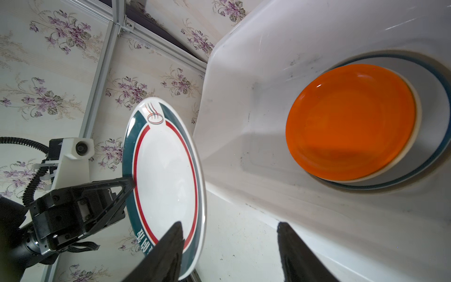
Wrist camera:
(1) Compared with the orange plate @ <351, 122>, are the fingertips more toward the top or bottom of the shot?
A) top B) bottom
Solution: B
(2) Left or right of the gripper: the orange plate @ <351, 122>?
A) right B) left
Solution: A
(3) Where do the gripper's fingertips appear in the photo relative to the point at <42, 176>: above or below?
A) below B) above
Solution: A
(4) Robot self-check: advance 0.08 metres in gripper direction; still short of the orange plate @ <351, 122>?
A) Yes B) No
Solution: A
